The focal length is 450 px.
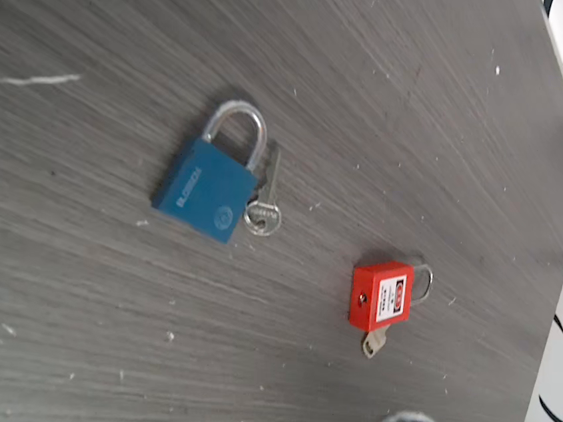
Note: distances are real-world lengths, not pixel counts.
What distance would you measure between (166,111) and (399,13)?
0.577ft

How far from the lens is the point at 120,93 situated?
20.6cm

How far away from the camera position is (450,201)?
0.38 meters

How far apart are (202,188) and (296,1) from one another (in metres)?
0.11

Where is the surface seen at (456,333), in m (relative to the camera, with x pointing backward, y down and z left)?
(-0.417, 0.115, -0.175)

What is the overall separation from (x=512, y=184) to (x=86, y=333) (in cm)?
41.5

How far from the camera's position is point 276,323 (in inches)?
10.76

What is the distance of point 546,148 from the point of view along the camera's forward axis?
0.50m

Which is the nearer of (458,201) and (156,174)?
(156,174)

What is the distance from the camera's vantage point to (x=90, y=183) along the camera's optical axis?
20.4cm

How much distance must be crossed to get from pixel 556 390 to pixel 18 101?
0.75 metres

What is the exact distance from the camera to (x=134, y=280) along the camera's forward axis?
22.1 cm

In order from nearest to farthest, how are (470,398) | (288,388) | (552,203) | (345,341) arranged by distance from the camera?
1. (288,388)
2. (345,341)
3. (470,398)
4. (552,203)

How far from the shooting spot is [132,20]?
0.20 metres

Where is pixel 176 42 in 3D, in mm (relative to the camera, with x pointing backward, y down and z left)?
(-215, -68, 42)

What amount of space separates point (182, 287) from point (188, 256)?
0.01 meters

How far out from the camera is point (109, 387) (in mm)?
220

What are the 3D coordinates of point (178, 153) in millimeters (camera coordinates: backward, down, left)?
(-223, -24, 43)

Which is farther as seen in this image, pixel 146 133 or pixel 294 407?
pixel 294 407

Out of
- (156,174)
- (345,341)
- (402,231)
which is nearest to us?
(156,174)

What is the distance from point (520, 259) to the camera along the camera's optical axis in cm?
49.3

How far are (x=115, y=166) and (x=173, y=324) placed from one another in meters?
0.07
